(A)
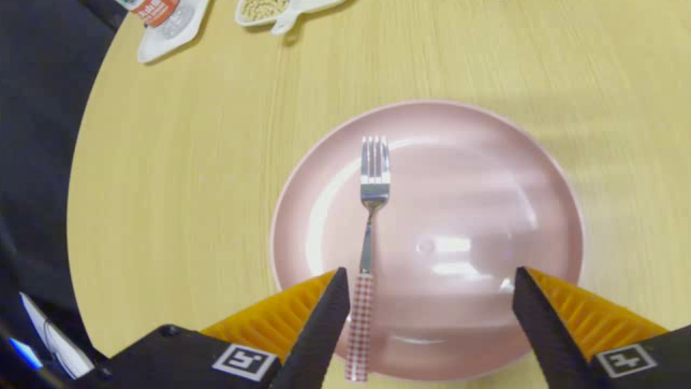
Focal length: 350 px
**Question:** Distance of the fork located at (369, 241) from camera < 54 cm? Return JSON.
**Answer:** {"answer": true}

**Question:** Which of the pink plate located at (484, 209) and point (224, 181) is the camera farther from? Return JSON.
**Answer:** {"answer": "point (224, 181)"}

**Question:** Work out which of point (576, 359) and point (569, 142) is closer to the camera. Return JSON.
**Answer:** {"answer": "point (576, 359)"}

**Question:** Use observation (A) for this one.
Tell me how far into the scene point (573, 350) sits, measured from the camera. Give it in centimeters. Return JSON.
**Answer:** {"answer_cm": 7.5}

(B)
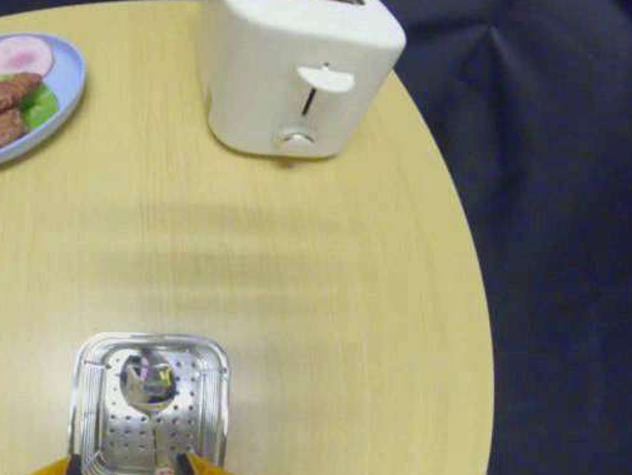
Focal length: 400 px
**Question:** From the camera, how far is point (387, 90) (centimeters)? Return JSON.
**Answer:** {"answer_cm": 48.0}

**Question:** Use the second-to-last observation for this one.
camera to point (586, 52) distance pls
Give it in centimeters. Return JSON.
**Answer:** {"answer_cm": 20.7}

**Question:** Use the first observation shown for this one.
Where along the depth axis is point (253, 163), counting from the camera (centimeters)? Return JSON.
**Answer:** {"answer_cm": 30.1}

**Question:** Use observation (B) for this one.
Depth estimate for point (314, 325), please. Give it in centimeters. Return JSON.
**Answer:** {"answer_cm": 31.6}

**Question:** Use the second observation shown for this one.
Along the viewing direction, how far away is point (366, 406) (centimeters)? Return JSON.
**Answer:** {"answer_cm": 30.3}

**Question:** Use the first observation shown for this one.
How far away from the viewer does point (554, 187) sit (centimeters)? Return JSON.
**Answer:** {"answer_cm": 18.9}

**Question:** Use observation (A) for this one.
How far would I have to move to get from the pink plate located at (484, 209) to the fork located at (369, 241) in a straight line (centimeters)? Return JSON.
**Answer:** {"answer_cm": 8.1}

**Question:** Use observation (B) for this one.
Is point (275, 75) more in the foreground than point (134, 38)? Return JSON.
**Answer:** {"answer": true}

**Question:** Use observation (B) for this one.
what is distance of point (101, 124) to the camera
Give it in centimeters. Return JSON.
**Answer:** {"answer_cm": 32.5}

